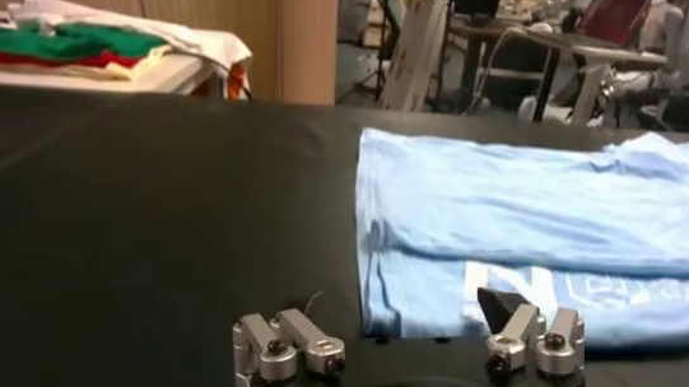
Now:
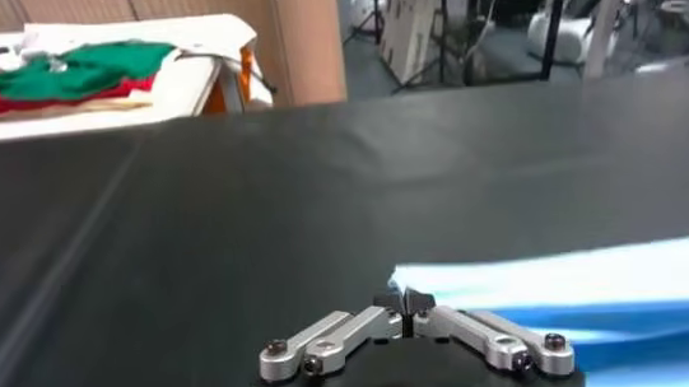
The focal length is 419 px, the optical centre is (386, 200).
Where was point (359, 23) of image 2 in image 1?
[362, 79]
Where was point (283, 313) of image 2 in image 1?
[185, 243]
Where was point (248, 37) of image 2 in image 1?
[244, 55]
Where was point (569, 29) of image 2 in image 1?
[555, 115]
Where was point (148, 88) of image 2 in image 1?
[129, 66]
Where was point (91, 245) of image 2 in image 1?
[18, 167]
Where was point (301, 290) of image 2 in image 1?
[210, 229]
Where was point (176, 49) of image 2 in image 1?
[168, 44]
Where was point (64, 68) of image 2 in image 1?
[52, 33]
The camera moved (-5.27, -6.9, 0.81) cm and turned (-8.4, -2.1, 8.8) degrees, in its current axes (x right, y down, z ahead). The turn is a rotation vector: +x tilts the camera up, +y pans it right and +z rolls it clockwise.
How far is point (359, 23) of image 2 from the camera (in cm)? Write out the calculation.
In image 1: (362, 79)
Lens distortion: small
Corrected for the turn = (362, 79) rotated by (8.4, 2.1, -8.8) degrees = (352, 14)
Shift in y = 14 - 23 = -9 px, too small to triangulate
Estimated depth ≈ 360.3 cm
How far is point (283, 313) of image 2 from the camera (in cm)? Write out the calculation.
In image 1: (185, 243)
Lens distortion: small
Corrected for the turn = (185, 243) rotated by (8.4, 2.1, -8.8) degrees = (209, 210)
Shift in y = 210 - 313 = -103 px
Pixels from centre = 210 - 200 = 10 px
Depth = (focal length · move down - pixels from centre · move ahead) / shift = (419 · (-6.9) - 10 · 0.81) / (-103) = (-2891.1 - 8.1) / (-103) = -2899.2 / (-103) = 28.1 cm
